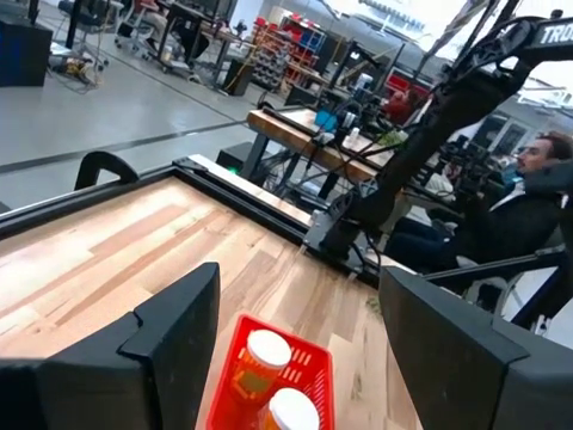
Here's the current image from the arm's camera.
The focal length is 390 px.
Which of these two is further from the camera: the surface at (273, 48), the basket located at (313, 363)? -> The surface at (273, 48).
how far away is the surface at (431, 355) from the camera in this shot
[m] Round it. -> Approx. 0.08m.
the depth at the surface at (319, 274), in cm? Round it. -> Approx. 72cm.
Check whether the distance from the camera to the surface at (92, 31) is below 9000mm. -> Yep.
